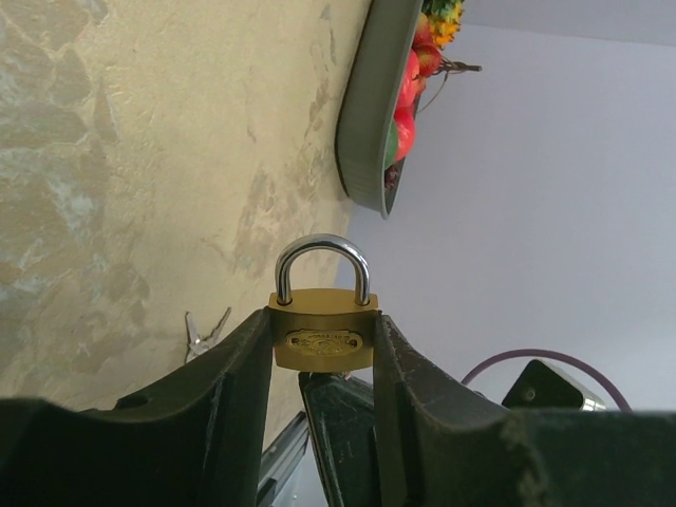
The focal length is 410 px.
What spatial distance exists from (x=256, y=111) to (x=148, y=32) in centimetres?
10.9

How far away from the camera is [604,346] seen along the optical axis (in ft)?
2.114

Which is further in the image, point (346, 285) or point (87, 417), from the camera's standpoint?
point (346, 285)

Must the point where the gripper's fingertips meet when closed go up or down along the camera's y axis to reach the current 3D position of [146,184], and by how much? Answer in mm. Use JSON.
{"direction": "up", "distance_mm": 57}

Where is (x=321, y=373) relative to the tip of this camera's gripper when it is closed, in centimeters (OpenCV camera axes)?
(-0.1, 2.1, 1.1)

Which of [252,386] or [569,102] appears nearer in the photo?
[252,386]

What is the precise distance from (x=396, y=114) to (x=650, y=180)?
0.447m

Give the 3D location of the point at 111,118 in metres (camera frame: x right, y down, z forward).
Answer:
(-0.091, -0.054, 0.159)

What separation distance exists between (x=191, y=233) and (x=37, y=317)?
0.095 meters

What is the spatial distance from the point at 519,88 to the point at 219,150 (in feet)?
2.079

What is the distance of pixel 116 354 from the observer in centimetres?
19.4

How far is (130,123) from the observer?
16.9 centimetres

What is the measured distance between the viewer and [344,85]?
468 mm

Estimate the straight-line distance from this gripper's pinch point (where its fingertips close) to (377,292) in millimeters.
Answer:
574

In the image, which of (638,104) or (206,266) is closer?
(206,266)

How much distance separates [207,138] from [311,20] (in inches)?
6.61

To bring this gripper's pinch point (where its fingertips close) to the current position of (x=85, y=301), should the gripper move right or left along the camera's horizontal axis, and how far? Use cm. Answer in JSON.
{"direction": "left", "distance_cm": 9.8}

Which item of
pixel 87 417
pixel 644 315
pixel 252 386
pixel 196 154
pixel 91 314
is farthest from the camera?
pixel 644 315

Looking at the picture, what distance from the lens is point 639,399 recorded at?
2.059ft

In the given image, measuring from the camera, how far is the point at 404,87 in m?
0.470

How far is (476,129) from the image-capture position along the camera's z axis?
27.91 inches

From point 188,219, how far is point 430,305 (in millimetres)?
538

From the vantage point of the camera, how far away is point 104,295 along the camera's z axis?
0.176m

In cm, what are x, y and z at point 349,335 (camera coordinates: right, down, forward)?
(0.1, 2.7, 14.0)

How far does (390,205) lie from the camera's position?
0.663 m

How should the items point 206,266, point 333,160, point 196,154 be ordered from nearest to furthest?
point 196,154
point 206,266
point 333,160

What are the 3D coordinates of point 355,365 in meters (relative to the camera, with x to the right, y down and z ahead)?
(0.004, 0.039, 0.148)
